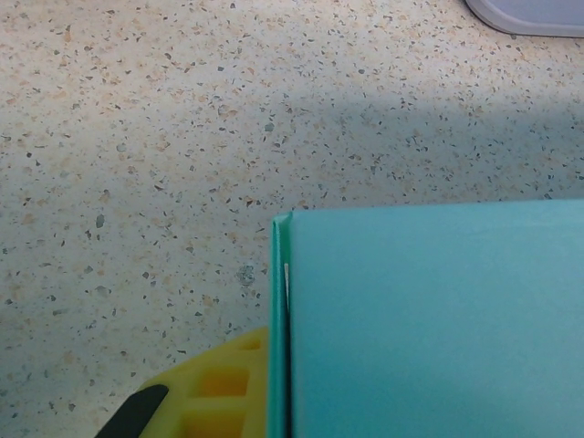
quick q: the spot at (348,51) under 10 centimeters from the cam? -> no
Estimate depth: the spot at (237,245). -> Looks like 15.2 centimeters.
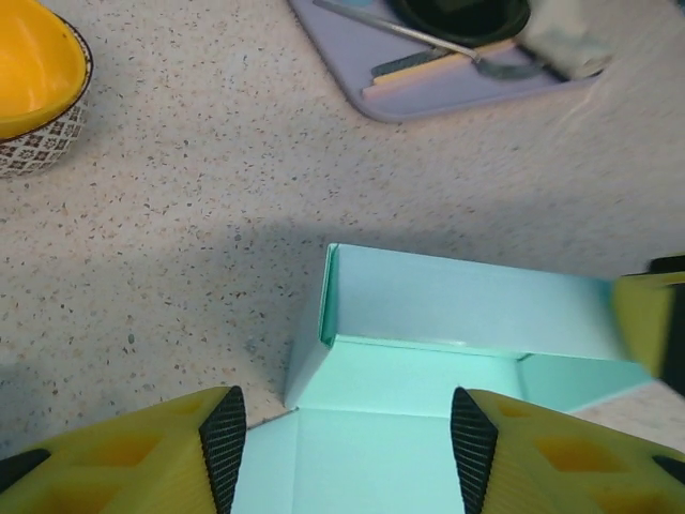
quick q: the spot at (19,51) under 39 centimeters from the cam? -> yes
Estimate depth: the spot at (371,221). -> Looks like 29.7 centimeters.
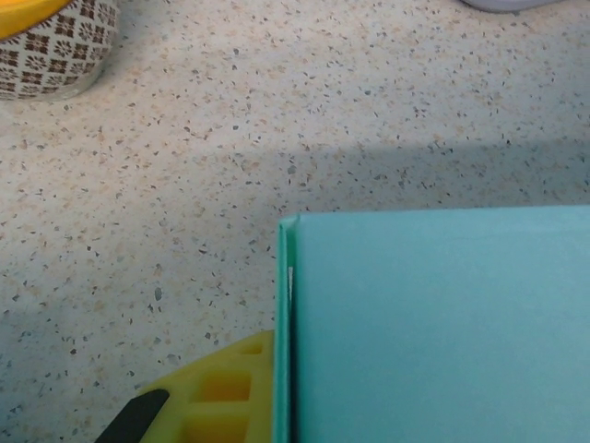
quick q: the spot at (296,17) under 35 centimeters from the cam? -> yes
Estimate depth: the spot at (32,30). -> Looks like 13.3 centimeters.
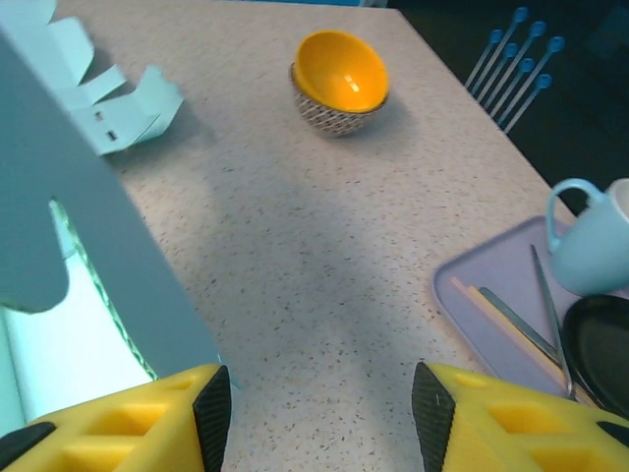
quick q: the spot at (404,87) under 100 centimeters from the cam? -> yes
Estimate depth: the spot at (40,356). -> Looks like 26.8 centimeters.
